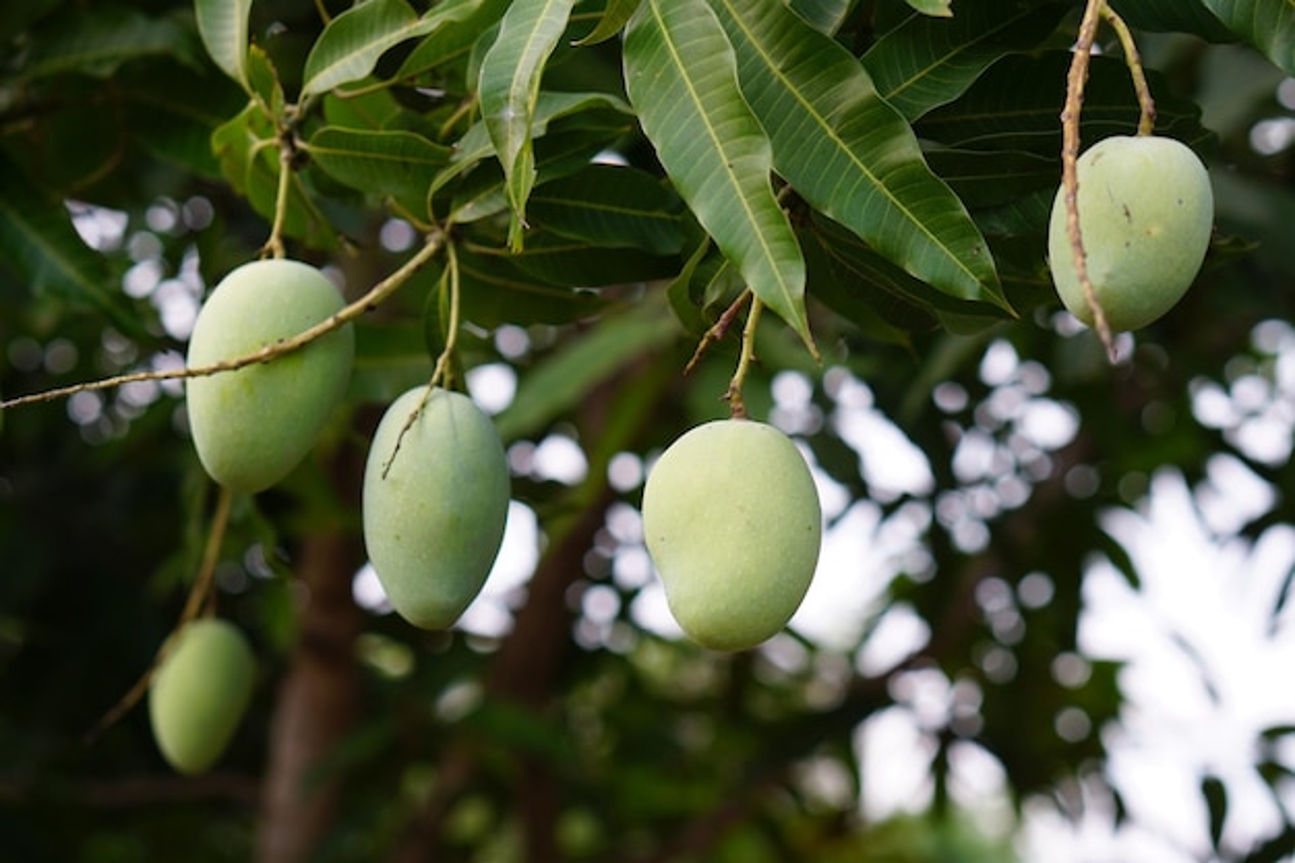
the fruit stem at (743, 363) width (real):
6mm
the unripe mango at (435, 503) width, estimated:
64mm
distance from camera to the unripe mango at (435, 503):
1041mm
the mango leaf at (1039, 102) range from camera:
1083mm
